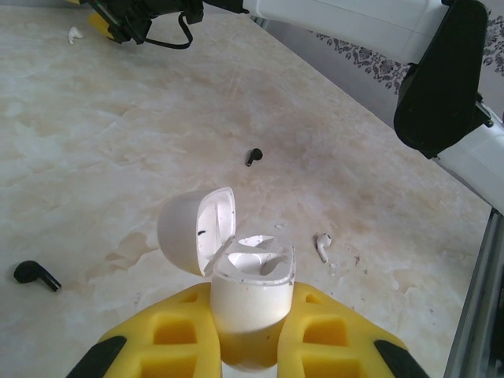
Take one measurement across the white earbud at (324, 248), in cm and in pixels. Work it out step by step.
True size: about 3.1 cm
Endpoints: (324, 234), (324, 262)
Apparent size = 262 - 234 = 28 px
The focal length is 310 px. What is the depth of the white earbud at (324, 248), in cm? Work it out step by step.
Distance from the camera = focal length * true size / apparent size = 310 * 3.1 / 28 = 34.3 cm
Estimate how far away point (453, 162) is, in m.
0.30
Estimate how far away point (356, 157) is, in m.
0.52
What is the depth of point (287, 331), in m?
0.07
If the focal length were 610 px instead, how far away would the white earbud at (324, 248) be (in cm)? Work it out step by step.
Distance from the camera = focal length * true size / apparent size = 610 * 3.1 / 28 = 67.5 cm
